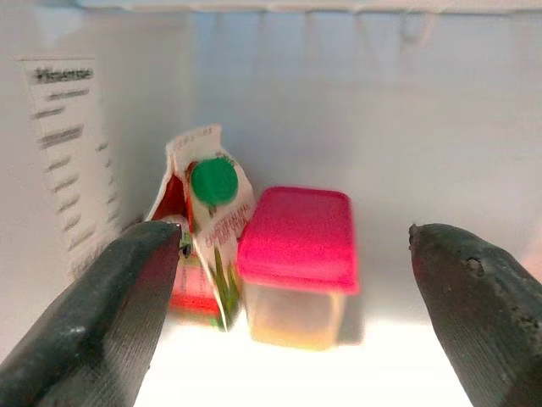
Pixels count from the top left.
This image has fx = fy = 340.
Query: Along the viewing direction, how far away is the surface at (268, 220)? A rough figure will do. Spell it out.
Result: twenty centimetres
Query: Work out how far the surface at (389, 83) is from the camera's viewpoint. A rough figure will do. Spell it out.
Result: twenty-four centimetres
Query: How far is the surface at (65, 207) from where the picture was taken? A rough figure will do. Spell it out.
Result: seventeen centimetres
Query: Does the surface at (367, 56) or the surface at (331, 236) sit farther from the camera?
Result: the surface at (367, 56)
Query: I want to know how far the surface at (110, 267) is from the camera. A rough figure will do. Spell it out.
Result: seven centimetres
Query: Distance of the surface at (56, 151) from camera < 20 centimetres?
Result: yes
